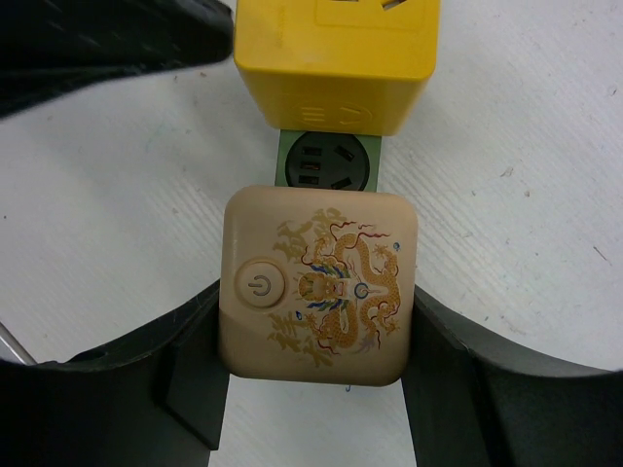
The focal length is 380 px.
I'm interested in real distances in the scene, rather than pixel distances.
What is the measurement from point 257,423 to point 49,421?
183 mm

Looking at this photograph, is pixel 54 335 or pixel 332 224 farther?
pixel 54 335

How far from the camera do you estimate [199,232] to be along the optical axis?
21.3 centimetres

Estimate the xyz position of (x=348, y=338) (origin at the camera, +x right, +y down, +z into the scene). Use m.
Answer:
(0.008, 0.028, 0.110)

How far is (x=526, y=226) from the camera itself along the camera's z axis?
199 millimetres

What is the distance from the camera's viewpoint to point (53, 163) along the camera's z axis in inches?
8.58

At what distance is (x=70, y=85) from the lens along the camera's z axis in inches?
3.08

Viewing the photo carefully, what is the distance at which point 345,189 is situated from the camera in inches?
6.86

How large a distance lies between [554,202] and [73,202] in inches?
10.40

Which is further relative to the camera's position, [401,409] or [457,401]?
[401,409]

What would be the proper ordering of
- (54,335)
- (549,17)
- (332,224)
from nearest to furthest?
(332,224) < (549,17) < (54,335)

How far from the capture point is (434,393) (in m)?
0.094

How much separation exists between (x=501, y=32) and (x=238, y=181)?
0.159 metres

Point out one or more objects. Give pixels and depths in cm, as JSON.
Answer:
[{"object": "yellow plug", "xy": [336, 54], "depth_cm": 11.0}, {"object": "strip", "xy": [326, 161], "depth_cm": 17.2}]

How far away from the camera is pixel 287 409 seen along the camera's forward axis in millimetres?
212

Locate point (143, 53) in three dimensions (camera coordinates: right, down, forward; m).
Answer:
(-0.035, -0.037, 0.076)

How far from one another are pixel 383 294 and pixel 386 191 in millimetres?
103

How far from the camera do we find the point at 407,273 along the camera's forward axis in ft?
0.368
